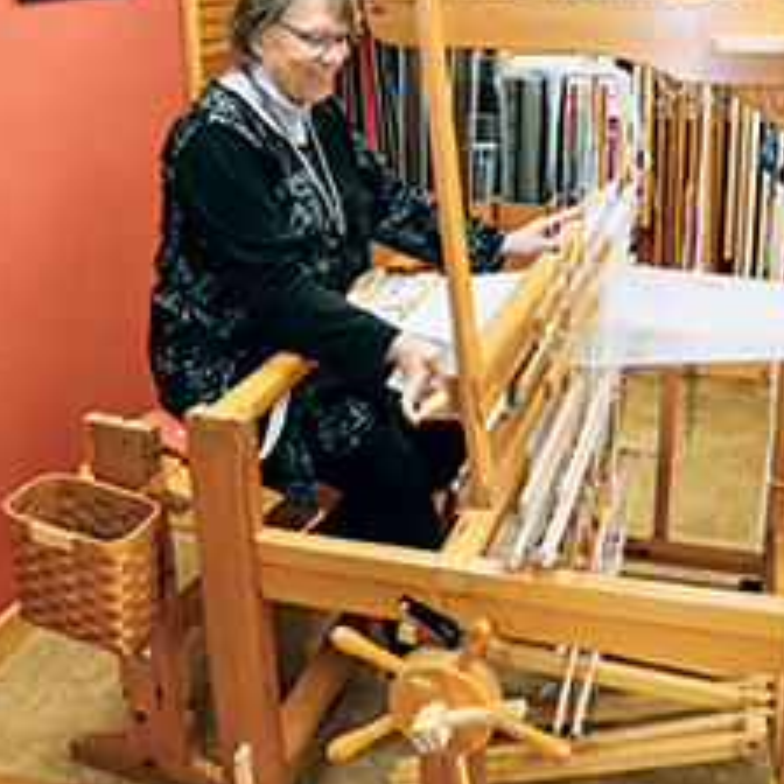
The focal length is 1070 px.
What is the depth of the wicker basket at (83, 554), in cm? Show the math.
Edge pixels: (84, 476), (84, 645)
Actual span ≈ 31.2 cm
Apparent span = 645 - 476 = 169 px
Depth = focal length × actual span / apparent span = 1070 × 31.2 / 169 = 197.5 cm
